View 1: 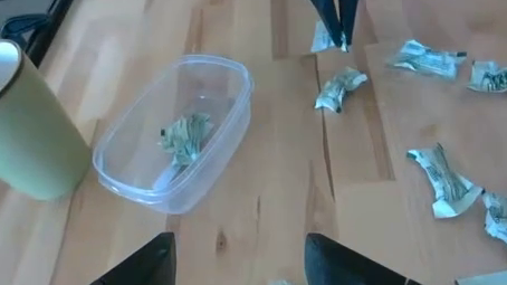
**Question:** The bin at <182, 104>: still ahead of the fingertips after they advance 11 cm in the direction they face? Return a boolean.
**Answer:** True

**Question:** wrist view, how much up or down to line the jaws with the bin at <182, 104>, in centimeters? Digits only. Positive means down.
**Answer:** -0.8

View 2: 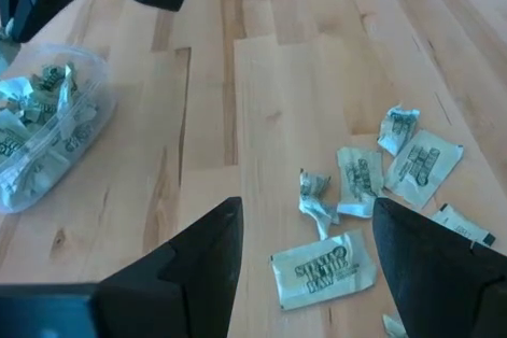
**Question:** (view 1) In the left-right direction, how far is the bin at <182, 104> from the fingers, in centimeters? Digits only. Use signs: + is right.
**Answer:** -3.7

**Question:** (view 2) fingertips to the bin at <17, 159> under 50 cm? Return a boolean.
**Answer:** True

